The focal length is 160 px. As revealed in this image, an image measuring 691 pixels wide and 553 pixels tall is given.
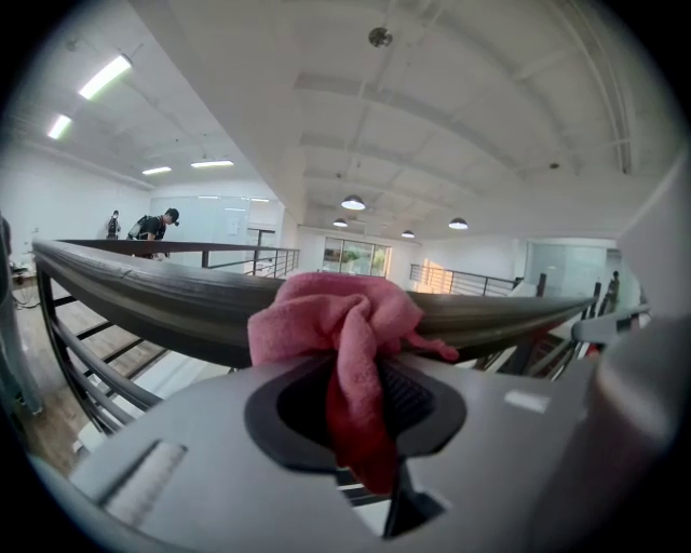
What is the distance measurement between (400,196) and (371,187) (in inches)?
41.54

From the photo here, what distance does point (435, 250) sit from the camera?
6635mm

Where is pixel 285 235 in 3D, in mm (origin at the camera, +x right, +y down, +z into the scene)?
(-1925, -968, 4849)

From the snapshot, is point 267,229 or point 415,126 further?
point 267,229

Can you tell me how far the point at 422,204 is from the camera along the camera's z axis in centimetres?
585.7

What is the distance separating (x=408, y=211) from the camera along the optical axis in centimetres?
656.8

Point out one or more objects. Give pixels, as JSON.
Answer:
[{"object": "cloth", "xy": [342, 325]}, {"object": "rail", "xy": [150, 302]}]

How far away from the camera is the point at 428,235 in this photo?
6735 millimetres

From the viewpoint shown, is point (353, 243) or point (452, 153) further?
point (353, 243)

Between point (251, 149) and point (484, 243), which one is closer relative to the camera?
point (251, 149)

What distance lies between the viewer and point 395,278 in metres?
8.312

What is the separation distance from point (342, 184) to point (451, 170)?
3.363 metres

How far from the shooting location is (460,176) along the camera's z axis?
143.54 inches

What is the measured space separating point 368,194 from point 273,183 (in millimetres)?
4013

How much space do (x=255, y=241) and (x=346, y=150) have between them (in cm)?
593.8

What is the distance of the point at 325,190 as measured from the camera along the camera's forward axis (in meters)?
5.757

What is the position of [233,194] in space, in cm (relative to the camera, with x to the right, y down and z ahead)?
(-343.1, -217.9, 409.5)

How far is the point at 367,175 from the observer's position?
453.1cm
